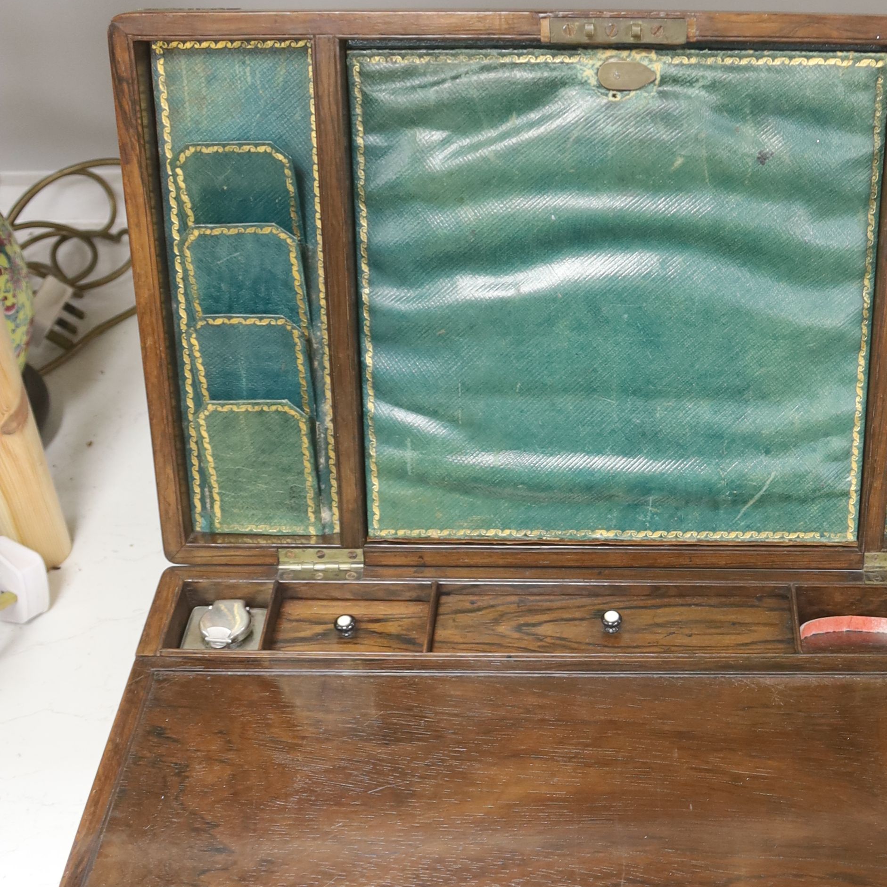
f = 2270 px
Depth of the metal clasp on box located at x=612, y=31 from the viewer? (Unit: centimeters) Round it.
102 centimeters.
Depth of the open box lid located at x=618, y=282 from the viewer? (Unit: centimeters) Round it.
107 centimeters.
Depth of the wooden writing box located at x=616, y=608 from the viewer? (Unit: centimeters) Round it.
111 centimeters.
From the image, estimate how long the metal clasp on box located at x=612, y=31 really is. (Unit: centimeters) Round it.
7 centimeters.
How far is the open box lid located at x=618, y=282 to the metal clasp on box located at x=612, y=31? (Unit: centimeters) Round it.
12 centimeters.
